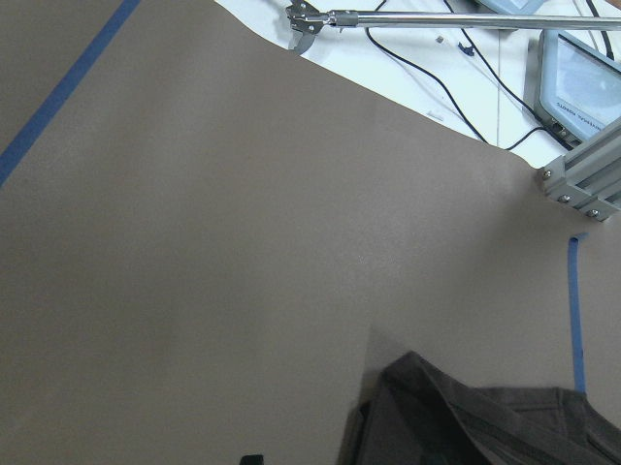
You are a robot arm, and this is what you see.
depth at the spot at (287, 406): 25 cm
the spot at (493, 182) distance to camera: 39 cm
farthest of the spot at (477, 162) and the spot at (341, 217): the spot at (477, 162)
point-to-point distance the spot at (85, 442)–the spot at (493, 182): 34 cm
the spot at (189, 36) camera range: 34 cm
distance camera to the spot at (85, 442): 21 cm
